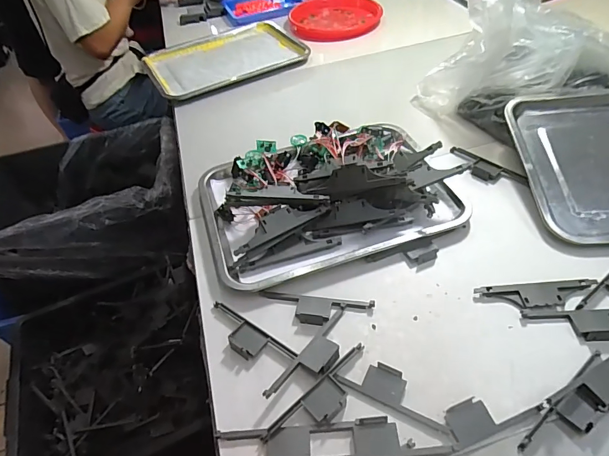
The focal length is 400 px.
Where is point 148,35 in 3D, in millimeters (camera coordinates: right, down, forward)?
(-535, -662, 1391)

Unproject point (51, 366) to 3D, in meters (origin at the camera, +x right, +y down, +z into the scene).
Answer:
(-0.566, 0.309, 0.905)

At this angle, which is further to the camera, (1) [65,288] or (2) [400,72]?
(1) [65,288]

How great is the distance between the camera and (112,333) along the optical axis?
93.6 centimetres

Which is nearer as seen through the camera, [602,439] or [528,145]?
[602,439]

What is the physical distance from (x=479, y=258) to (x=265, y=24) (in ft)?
2.966

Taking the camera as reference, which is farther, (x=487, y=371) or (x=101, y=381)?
(x=101, y=381)

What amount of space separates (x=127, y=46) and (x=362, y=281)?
4.072 ft

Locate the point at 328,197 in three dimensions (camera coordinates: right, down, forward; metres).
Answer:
(0.032, -0.041, 0.538)

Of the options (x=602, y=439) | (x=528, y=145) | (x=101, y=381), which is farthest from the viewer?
(x=101, y=381)

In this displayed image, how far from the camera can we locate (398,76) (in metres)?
0.850

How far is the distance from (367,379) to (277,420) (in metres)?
0.098

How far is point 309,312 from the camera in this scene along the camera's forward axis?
18.69 inches

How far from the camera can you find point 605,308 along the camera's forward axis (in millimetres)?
459

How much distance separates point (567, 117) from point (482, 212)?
8.99 inches

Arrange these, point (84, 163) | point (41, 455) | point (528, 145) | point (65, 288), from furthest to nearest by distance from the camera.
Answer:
point (84, 163), point (65, 288), point (41, 455), point (528, 145)

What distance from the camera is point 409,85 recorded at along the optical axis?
2.701 ft

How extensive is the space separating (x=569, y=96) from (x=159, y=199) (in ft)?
2.801

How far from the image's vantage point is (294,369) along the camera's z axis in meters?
0.425

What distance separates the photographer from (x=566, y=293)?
46.6cm

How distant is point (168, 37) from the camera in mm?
1151

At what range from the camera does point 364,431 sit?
378mm

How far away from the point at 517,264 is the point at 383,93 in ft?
1.508
